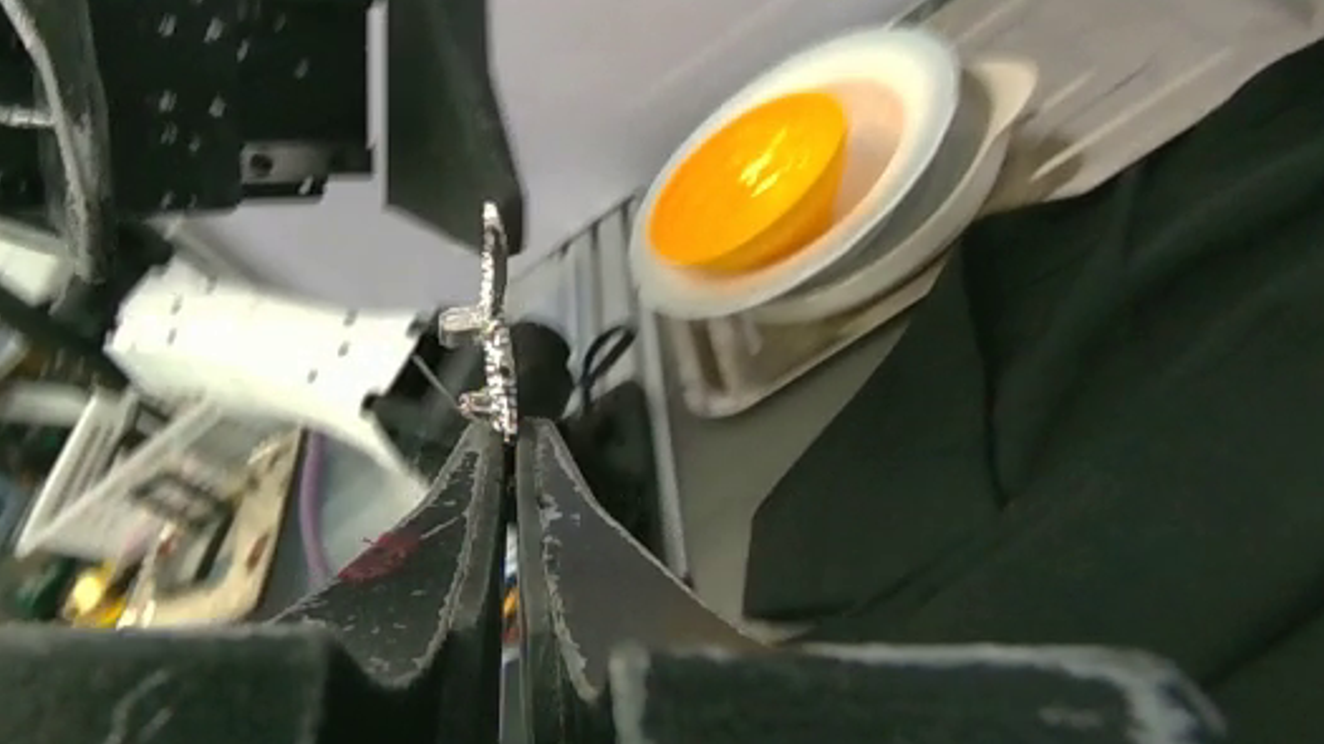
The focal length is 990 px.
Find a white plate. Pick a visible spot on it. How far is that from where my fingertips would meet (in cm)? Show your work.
Where the fingertips would meet: at (514, 438), depth ~ 14.9 cm
White plate: at (911, 61), depth ~ 52.4 cm
Ahead = object depth - fingertip depth = 52.4 - 14.9 = 37.5 cm
Right of the fingertips ~ 20.2 cm
Down from the fingertips ~ -14.9 cm
Straight-line distance = sqrt(ahead**2 + right**2 + down**2) = sqrt(37.5**2 + 20.2**2 + (-14.9)**2) = 45.1 cm
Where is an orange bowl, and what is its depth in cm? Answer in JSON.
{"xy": [750, 195], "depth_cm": 54.1}
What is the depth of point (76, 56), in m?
0.168
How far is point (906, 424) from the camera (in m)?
0.427
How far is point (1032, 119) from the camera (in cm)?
50.9
